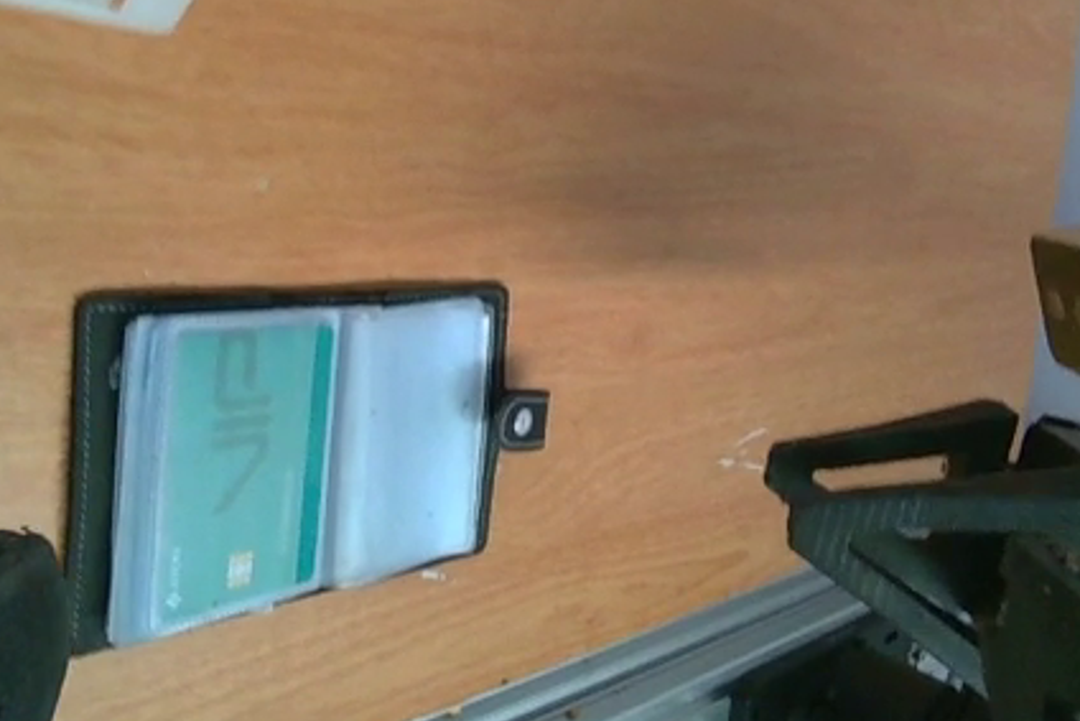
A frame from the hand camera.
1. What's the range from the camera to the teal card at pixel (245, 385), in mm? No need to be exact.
297 mm
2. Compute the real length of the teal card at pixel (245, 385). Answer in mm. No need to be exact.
89 mm
